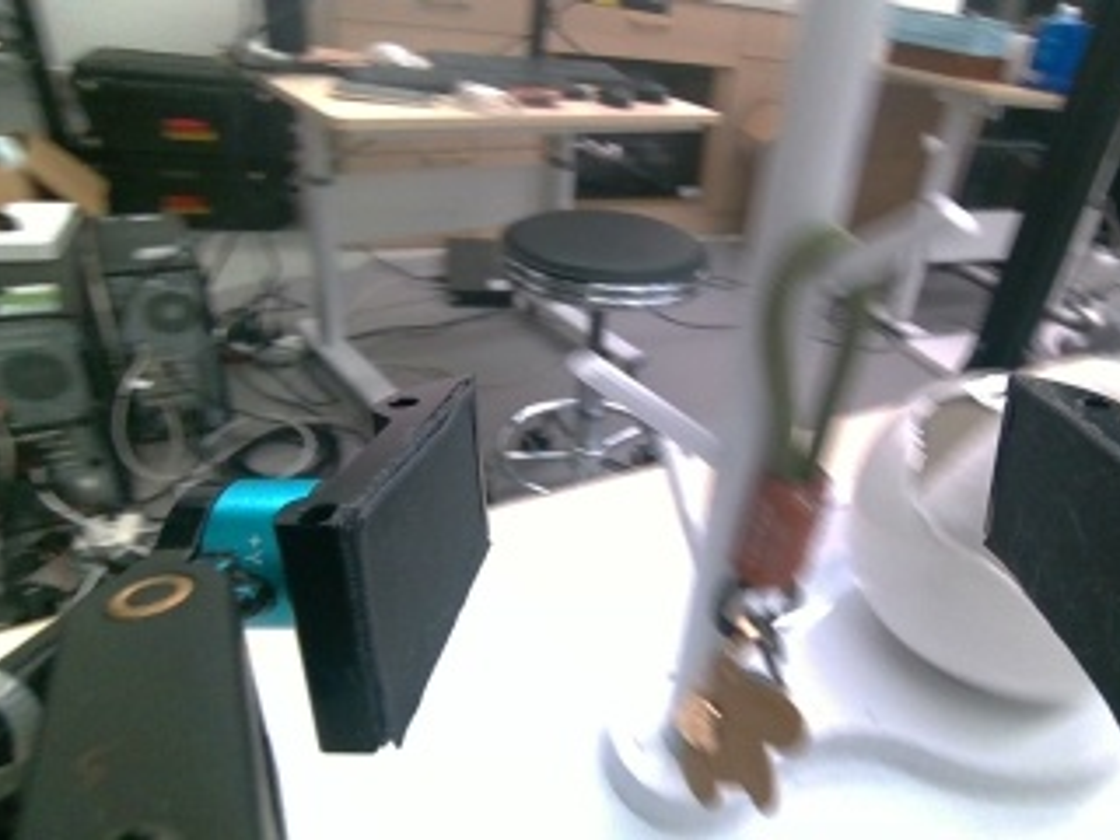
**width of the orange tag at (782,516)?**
About 18 mm, judging by the image.

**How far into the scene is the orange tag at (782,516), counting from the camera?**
The orange tag at (782,516) sits about 201 mm away.

